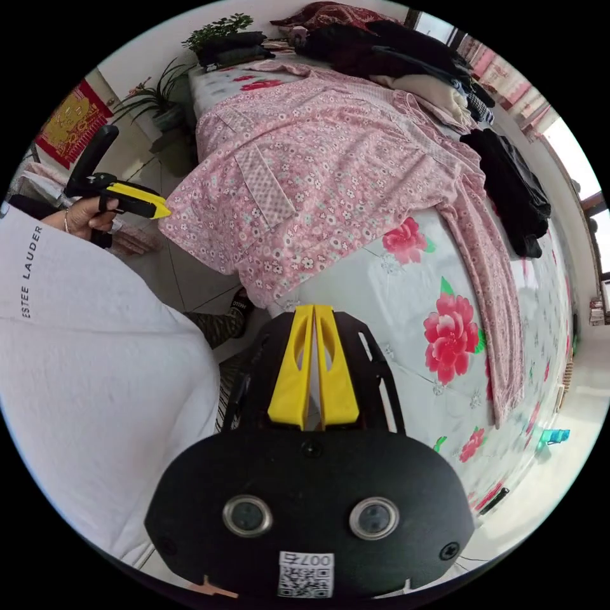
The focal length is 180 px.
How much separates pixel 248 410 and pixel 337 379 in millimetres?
38

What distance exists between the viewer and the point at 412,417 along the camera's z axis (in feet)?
0.767

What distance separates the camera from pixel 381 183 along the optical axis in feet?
0.804

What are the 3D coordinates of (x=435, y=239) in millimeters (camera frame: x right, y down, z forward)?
(240, -129, 257)

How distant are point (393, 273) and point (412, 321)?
0.079 m

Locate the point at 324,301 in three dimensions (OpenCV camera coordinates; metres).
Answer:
(0.027, -0.012, 0.240)

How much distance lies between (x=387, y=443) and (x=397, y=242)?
0.285 m

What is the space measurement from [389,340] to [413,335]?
0.045 m

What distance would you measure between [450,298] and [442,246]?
3.84 inches

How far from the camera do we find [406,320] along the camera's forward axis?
244 millimetres

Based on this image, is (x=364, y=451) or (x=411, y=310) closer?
(x=364, y=451)

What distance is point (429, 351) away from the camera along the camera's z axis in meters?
0.242

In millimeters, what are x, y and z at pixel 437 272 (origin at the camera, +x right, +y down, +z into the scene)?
(230, -65, 252)

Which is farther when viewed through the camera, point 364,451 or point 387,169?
point 387,169

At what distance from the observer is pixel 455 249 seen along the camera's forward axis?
10.23 inches

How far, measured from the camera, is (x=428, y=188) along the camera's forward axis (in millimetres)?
230

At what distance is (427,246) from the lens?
0.836 feet

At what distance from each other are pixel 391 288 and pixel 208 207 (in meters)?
0.343

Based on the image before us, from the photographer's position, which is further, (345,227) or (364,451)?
(345,227)

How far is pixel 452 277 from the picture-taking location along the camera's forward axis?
255 millimetres

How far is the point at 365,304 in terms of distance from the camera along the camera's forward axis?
242 millimetres
